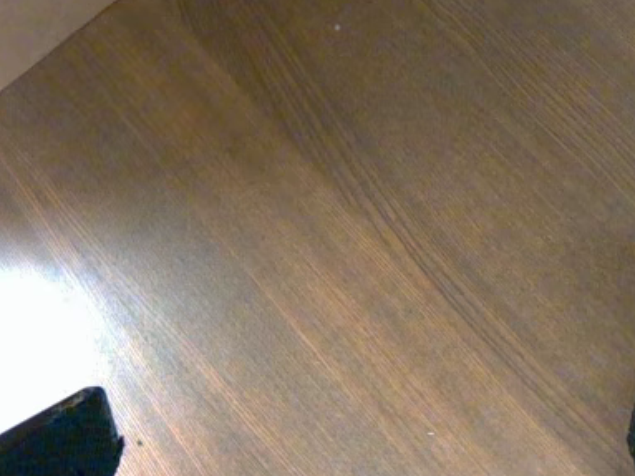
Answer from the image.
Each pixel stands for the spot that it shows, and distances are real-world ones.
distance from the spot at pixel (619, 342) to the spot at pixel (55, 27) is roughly 56 cm
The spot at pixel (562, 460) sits 40 cm from the camera.
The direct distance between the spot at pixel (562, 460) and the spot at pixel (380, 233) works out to 23 cm.
